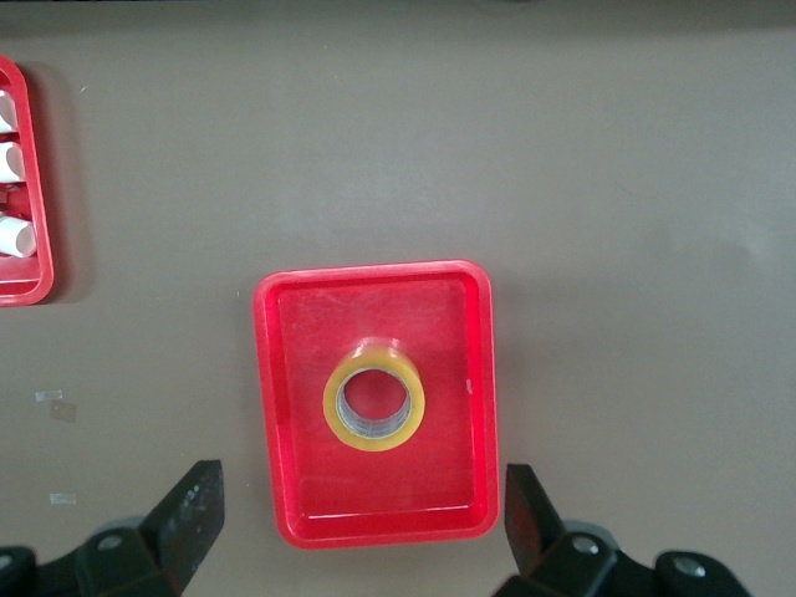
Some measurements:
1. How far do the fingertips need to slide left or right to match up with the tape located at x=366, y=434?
2.5 cm to the left to line up with the tape located at x=366, y=434.
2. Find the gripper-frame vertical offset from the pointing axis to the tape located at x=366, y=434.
The up/down offset of the tape located at x=366, y=434 from the tool axis, in the gripper's own frame, is 13.3 cm down.
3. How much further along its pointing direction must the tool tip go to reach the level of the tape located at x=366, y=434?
36.3 cm more.
